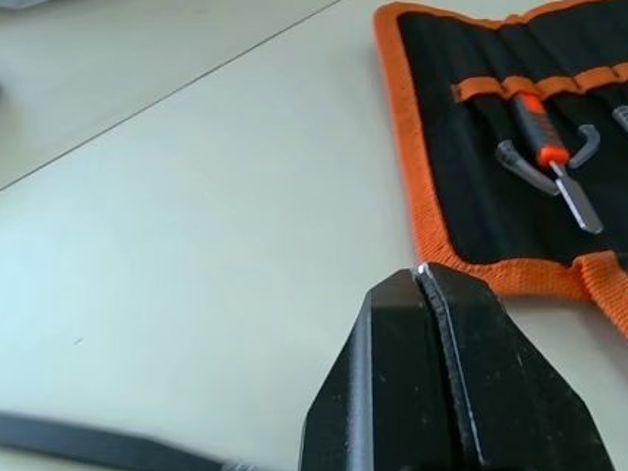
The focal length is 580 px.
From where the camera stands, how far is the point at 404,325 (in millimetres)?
73

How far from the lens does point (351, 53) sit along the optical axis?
10.38 inches

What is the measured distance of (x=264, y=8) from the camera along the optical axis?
31.7cm

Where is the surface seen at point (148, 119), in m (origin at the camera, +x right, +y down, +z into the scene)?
(-0.067, -0.047, 0.243)

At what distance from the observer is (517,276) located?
150 millimetres

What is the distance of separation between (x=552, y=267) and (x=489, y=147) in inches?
2.20

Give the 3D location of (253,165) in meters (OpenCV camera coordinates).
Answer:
(-0.021, -0.025, 0.208)

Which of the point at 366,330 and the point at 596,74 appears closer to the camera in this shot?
the point at 366,330

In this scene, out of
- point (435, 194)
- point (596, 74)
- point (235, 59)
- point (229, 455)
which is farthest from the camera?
point (235, 59)

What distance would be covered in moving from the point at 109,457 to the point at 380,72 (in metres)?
0.18

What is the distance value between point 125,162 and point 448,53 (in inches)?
5.31

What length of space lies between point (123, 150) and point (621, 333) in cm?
18.3

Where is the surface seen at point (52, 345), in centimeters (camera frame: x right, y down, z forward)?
(-6.9, 2.9, 15.9)

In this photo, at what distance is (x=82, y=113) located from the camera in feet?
0.83

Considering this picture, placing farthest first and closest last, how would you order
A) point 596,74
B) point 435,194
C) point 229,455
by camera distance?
point 596,74
point 435,194
point 229,455

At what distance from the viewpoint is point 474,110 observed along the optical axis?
20.8cm

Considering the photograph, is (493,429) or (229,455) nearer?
(493,429)

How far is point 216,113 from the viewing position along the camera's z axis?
0.24 m

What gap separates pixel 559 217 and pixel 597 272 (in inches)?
1.00

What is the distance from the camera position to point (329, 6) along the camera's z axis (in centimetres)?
30.8

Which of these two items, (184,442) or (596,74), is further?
(596,74)

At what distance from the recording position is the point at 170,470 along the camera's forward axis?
127 millimetres

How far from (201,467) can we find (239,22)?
0.792ft
